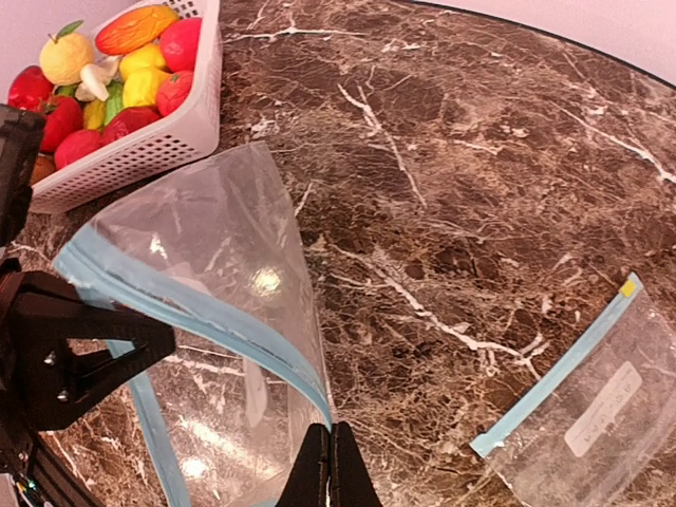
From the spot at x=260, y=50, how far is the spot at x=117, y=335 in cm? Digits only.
39.9

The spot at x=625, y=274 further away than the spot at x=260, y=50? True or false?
false

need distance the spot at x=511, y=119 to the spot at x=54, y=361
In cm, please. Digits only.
39.4

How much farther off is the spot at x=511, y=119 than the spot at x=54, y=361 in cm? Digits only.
18.5

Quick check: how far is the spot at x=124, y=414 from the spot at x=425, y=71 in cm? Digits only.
47.8

